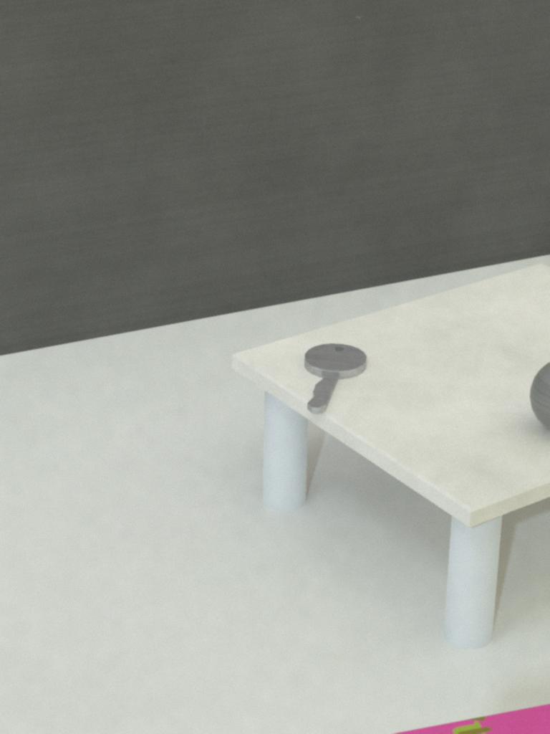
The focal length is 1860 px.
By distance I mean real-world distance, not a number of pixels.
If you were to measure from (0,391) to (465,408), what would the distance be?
254 mm

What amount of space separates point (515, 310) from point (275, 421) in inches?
4.73

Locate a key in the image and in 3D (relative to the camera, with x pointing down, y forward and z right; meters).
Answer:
(331, 370), at (0.001, 0.739, 0.023)

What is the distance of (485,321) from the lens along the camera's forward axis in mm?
791

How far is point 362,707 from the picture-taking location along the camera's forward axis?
2.170 feet

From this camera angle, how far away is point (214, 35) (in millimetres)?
885

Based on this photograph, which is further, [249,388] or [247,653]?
[249,388]

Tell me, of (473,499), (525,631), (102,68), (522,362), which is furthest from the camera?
(102,68)

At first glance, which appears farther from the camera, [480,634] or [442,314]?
[442,314]

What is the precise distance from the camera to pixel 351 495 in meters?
0.793

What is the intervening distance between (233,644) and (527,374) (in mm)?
163

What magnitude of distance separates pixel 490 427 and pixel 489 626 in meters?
0.075

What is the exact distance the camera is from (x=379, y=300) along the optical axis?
972mm

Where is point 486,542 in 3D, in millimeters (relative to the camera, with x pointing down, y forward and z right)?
(63, 673, 77)

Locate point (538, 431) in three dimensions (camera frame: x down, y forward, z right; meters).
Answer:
(0.024, 0.704, 0.100)

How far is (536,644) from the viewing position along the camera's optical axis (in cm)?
69.8

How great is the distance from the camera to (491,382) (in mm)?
740

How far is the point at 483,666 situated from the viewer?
0.685 m
